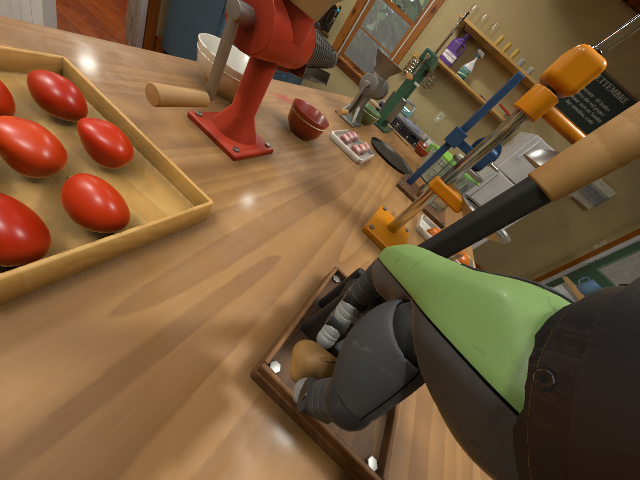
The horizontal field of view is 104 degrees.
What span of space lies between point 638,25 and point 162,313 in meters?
0.674

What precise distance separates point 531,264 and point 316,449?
3.907 metres

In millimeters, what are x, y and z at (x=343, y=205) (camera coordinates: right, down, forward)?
(50, -74, 532)

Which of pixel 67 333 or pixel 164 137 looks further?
pixel 164 137

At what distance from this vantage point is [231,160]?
1.320ft

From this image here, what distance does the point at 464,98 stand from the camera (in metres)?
2.728

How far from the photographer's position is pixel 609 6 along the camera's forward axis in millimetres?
2093

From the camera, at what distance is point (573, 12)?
218.4 cm

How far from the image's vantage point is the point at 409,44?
2.726 metres

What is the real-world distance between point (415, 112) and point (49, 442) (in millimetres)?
3517

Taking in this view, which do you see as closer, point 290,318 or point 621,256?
point 290,318

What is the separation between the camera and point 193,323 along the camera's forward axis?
0.723ft

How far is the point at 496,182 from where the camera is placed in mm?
2379

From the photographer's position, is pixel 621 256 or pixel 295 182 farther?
pixel 621 256

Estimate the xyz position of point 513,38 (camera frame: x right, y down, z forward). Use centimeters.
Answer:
(186.7, -194.4, 239.6)

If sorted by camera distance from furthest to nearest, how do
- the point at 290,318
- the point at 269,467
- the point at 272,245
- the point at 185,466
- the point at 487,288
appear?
1. the point at 272,245
2. the point at 290,318
3. the point at 269,467
4. the point at 185,466
5. the point at 487,288

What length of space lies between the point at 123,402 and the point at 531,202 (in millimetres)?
288

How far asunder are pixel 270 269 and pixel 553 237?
3.793 metres

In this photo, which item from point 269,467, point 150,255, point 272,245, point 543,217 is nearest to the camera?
point 269,467

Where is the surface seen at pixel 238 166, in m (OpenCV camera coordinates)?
(-0.132, -0.119, 0.403)

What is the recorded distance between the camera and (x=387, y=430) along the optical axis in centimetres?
23.7

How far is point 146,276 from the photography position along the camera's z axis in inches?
8.75

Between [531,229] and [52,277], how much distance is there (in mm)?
3873
